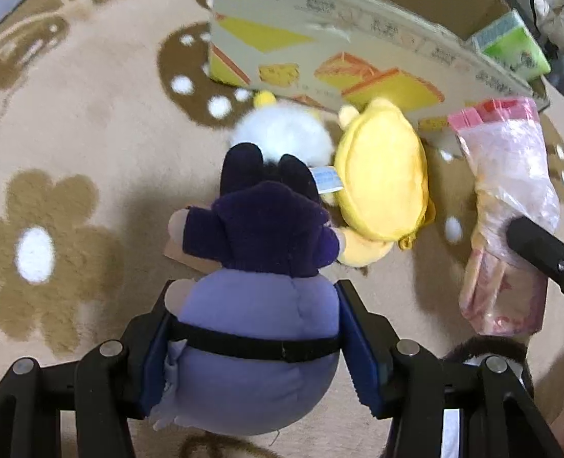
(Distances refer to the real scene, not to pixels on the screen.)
Q1. From the spot at 360,435, how far is the spot at 391,115? Answer in a sentence.
A1. I'd say 8.2 inches.

Q2. Work out how far the spot at 391,115 is from the camera's viewpoint. Tell me briefly.
A2. 7.2 inches, roughly.

Q3. Depth ordering question: the spot at 360,435 in front of the spot at 100,36 relative to the camera?
A3. yes

Q4. distance camera the spot at 455,3
Tell me briefly.
A4. Estimated at 8.5 inches.

